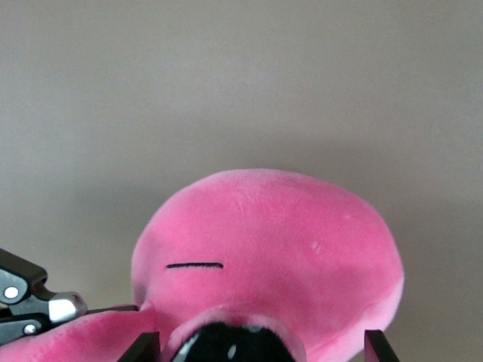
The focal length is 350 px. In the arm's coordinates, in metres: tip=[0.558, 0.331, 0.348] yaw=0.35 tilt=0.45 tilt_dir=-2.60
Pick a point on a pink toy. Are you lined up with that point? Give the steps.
Pink toy: at (264, 269)
Going straight down, the gripper lands at: (263, 336)
Error right in the picture ≈ -0.006 m
Error up in the picture ≈ 0.029 m
Picture right, in the arm's axes = (cos(yaw), sin(yaw)) = (cos(0.35), sin(0.35)) = (0.939, 0.343)
Picture up, in the arm's axes = (-sin(yaw), cos(yaw)) = (-0.343, 0.939)
Move = error right × picture right + error up × picture up = -0.006 × (0.939, 0.343) + 0.029 × (-0.343, 0.939) = (-0.016, 0.025) m
Goal = tip + move = (0.558, 0.331) + (-0.016, 0.025) = (0.542, 0.356) m
Distance to move = √((-0.016)² + 0.025²) = 0.030 m
Lined up (within 0.02 m)? 0.030 ≥ 0.02, so no
